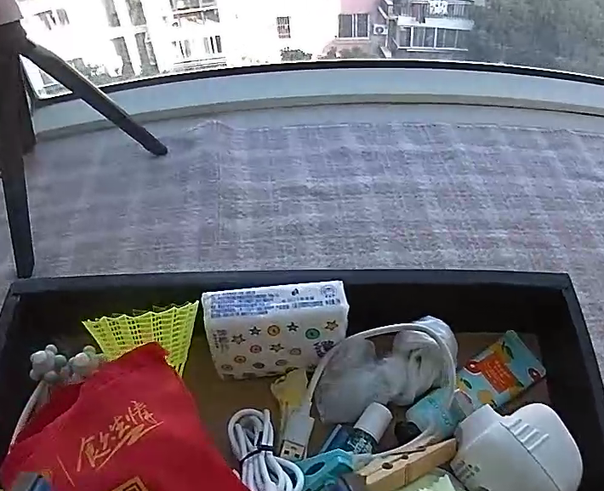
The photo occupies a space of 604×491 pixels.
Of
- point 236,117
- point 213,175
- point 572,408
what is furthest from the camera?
point 236,117

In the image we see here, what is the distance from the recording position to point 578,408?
256 mm

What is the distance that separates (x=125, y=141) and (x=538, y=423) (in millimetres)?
400

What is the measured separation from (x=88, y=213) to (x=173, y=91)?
0.502ft

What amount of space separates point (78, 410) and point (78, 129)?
349mm

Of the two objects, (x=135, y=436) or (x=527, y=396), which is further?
(x=527, y=396)

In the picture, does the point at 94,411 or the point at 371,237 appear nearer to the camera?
the point at 94,411

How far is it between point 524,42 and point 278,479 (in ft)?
1.580

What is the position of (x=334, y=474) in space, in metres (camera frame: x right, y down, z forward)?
(0.017, 0.099, 0.215)

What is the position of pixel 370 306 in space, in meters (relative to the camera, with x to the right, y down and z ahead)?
(0.038, 0.033, 0.291)

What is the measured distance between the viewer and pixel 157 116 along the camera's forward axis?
1.533 feet

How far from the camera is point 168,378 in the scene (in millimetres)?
209

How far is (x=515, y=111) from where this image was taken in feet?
1.618

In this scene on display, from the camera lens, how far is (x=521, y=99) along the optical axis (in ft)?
1.608

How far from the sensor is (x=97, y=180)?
421 mm

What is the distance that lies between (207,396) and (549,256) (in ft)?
0.886

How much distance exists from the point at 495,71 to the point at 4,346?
51.1 cm

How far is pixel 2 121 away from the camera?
0.309 m

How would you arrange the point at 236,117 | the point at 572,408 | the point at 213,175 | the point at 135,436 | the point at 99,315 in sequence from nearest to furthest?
the point at 135,436 → the point at 572,408 → the point at 99,315 → the point at 213,175 → the point at 236,117

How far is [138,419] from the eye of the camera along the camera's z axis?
7.37 inches

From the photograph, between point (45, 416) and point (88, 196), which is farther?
point (88, 196)

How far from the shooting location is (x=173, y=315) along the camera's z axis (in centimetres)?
26.1

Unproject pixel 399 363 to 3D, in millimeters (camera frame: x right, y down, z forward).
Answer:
(54, 62, 276)
